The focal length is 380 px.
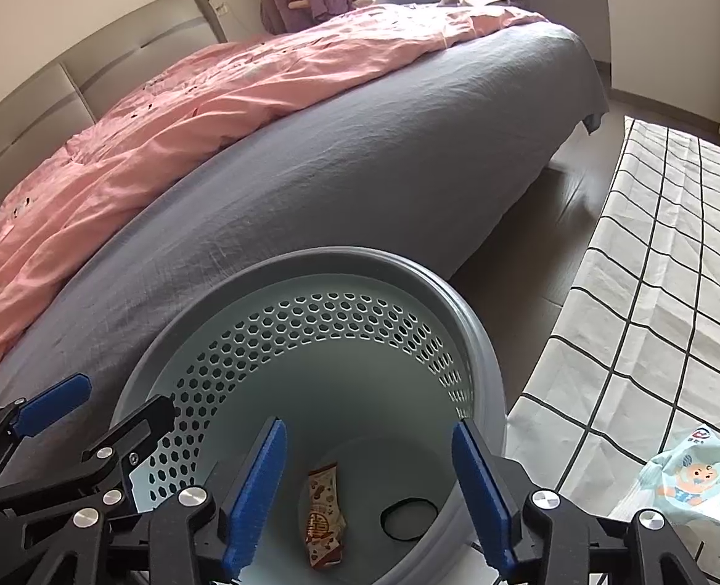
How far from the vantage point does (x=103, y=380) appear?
0.909ft

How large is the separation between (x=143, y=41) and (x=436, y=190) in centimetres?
215.8

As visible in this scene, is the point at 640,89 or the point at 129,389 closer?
the point at 129,389

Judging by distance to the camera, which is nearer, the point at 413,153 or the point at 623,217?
the point at 623,217

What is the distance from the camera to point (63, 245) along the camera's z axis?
368 millimetres

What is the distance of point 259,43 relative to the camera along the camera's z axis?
1.44 meters

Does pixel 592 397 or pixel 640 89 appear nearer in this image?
pixel 592 397

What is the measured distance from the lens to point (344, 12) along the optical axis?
1397 millimetres

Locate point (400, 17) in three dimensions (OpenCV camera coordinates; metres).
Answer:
(0.092, -0.669, 0.735)

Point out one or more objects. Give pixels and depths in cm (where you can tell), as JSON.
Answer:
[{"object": "black hair band", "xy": [409, 518]}, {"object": "brown snack wrapper", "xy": [325, 524], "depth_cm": 35.6}, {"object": "checked tablecloth", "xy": [696, 262]}]

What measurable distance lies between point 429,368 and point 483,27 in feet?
2.50

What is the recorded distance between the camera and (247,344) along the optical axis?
32.2 centimetres

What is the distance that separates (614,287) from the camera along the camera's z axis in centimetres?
20.0

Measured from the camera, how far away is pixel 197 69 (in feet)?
4.63

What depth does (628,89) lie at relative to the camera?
1.27 m

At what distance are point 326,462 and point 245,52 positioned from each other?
158.6 cm

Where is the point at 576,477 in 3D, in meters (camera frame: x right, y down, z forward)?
(0.102, 0.084, 0.141)

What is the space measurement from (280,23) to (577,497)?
2039 mm
